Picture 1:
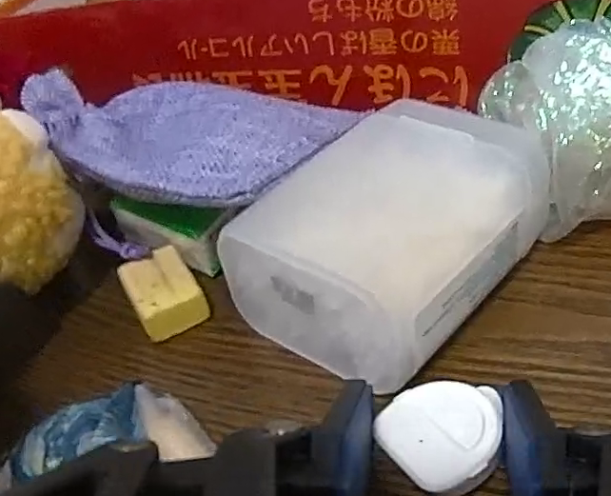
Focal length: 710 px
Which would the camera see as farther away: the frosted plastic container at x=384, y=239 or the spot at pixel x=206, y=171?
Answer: The spot at pixel x=206, y=171
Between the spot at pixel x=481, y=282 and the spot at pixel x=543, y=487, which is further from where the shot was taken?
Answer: The spot at pixel x=481, y=282
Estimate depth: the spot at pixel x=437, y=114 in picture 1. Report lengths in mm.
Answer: Approximately 222 mm
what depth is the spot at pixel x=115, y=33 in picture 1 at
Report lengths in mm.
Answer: Approximately 308 mm
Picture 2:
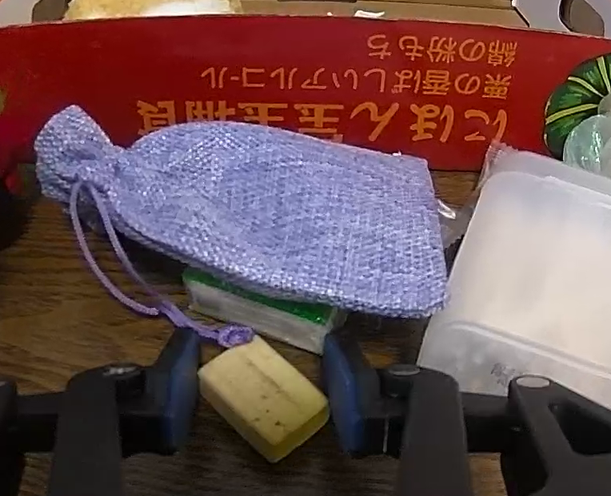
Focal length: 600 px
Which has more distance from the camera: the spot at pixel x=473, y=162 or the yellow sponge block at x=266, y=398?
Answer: The spot at pixel x=473, y=162
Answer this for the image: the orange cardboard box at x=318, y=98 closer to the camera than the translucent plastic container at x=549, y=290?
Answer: No
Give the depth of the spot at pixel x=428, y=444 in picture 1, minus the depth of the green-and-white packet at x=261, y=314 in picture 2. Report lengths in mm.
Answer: -34 mm
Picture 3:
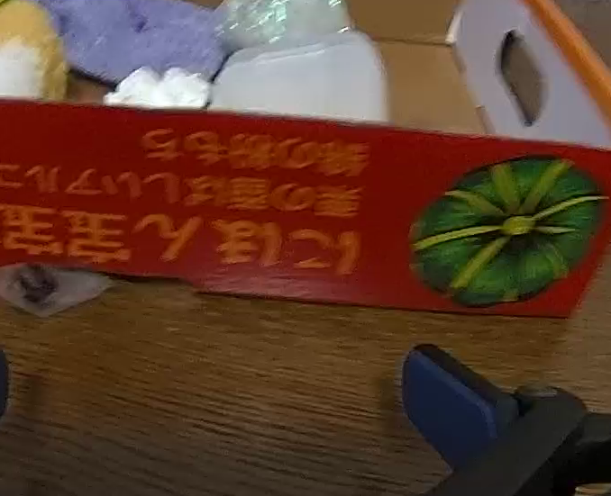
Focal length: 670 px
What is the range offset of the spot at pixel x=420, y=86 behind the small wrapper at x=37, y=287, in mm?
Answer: Approximately 148 mm
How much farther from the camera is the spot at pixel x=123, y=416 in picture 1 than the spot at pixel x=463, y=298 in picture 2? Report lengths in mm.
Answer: 24 mm
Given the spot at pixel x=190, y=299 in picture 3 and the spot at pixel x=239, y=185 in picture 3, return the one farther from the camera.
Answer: The spot at pixel x=190, y=299 in picture 3
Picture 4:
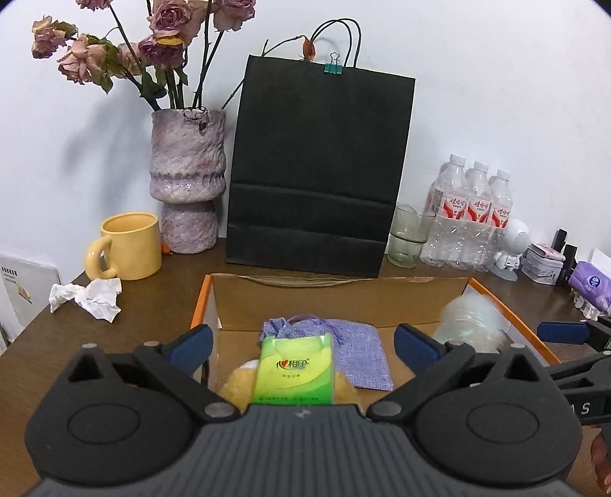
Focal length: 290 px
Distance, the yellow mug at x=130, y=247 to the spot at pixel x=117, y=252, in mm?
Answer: Approximately 23 mm
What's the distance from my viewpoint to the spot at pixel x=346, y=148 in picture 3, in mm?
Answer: Approximately 177 mm
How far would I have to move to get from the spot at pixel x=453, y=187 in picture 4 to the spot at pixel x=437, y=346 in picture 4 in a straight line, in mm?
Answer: Approximately 479 mm
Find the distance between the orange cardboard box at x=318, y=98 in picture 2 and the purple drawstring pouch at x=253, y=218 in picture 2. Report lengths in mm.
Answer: Approximately 84 mm
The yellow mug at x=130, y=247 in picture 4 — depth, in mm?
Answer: Approximately 346 mm
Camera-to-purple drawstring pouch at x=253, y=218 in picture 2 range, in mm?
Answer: Approximately 165 mm
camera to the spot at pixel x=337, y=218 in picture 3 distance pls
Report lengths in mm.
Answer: Approximately 195 mm
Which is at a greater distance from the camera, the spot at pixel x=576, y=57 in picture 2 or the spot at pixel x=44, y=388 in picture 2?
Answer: The spot at pixel x=576, y=57 in picture 2
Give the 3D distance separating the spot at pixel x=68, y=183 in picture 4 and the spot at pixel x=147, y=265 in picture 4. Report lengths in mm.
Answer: Approximately 416 mm
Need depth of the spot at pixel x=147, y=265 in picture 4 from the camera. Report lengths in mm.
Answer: Approximately 376 mm
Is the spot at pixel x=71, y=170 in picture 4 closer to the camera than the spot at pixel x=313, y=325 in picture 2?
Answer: No
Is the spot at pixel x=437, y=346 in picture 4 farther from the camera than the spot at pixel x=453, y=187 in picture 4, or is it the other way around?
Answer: The spot at pixel x=453, y=187 in picture 4
